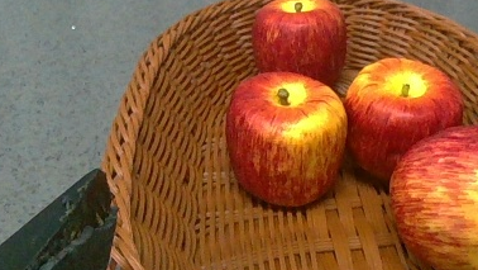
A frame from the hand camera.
Query: depth from camera for the red apple at 285,123
Measure in inches. Roughly is fine. Digits only.
Result: 10
Query: Is the red apple at 285,123's width bigger than 1.1 inches? True or false?
Result: true
